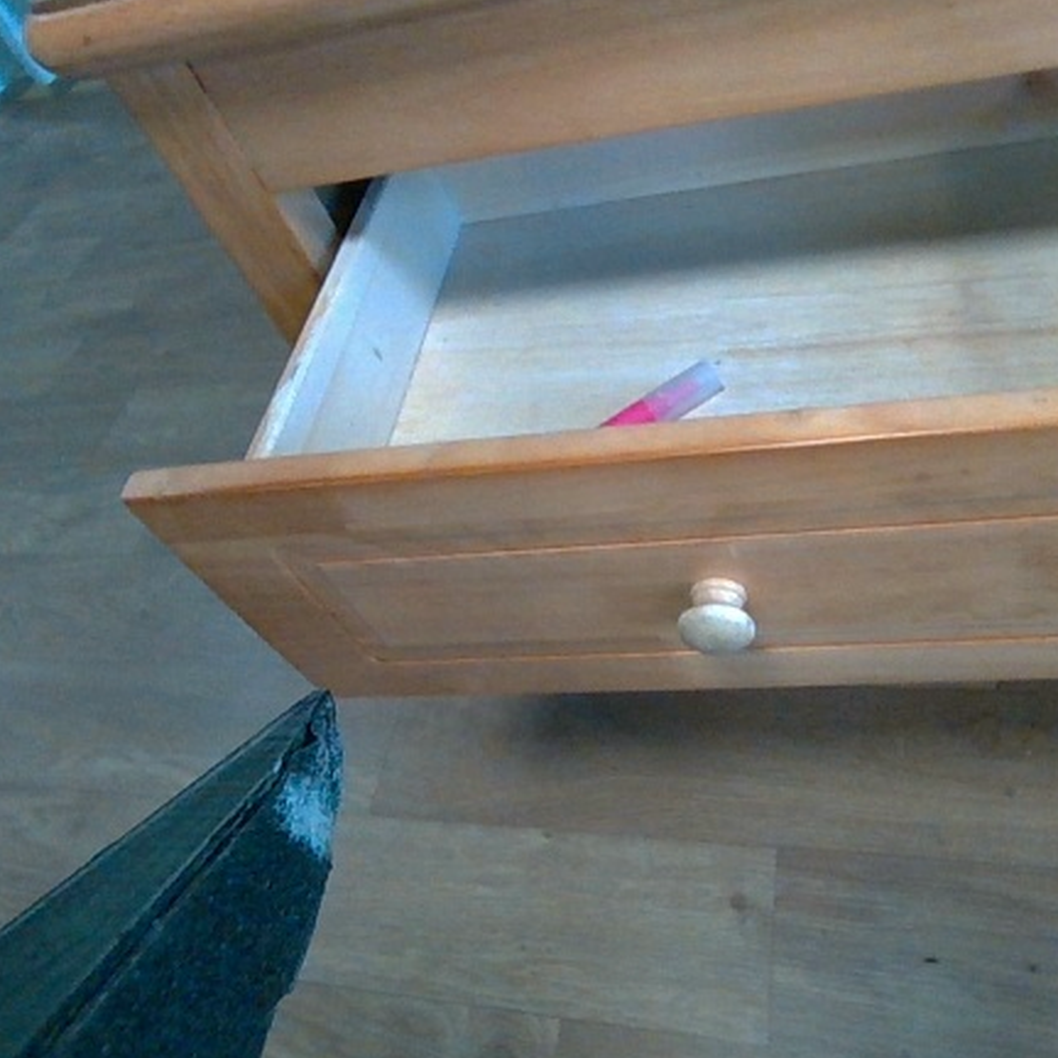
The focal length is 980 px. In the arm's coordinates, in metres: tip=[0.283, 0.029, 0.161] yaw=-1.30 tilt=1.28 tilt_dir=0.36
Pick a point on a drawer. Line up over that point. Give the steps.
Drawer: pixel (1012, 442)
Going straight down, the gripper lands: below the picture
Offset right in the picture ≈ 0.062 m
Offset up in the picture ≈ 0.131 m
Picture right, in the arm's axes = (cos(yaw), sin(yaw)) = (cos(-1.30), sin(-1.30)) = (0.267, -0.964)
Picture up, in the arm's axes = (-sin(yaw), cos(yaw)) = (0.964, 0.267)
Move = offset right * picture right + offset up * picture up = 0.062 * (0.267, -0.964) + 0.131 * (0.964, 0.267) = (0.143, -0.025) m
New position = tip + move = (0.283, 0.029) + (0.143, -0.025) = (0.426, 0.004) m
Distance to move = sqrt(0.143^2 + (-0.025)^2) = 0.145 m
Lined up already (within 0.02 m)? 0.145 >= 0.02, so no
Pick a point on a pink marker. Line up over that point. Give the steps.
Pink marker: pixel (696, 385)
Going straight down, the gripper lands: below the picture
Offset right in the picture ≈ -0.036 m
Offset up in the picture ≈ 0.281 m
Picture right, in the arm's axes = (cos(yaw), sin(yaw)) = (cos(-1.30), sin(-1.30)) = (0.267, -0.964)
Picture up, in the arm's axes = (-sin(yaw), cos(yaw)) = (0.964, 0.267)
Move = offset right * picture right + offset up * picture up = -0.036 * (0.267, -0.964) + 0.281 * (0.964, 0.267) = (0.261, 0.110) m
New position = tip + move = (0.283, 0.029) + (0.261, 0.110) = (0.544, 0.139) m
Distance to move = sqrt(0.261^2 + 0.110^2) = 0.283 m
Lined up already (within 0.02 m)? 0.283 >= 0.02, so no
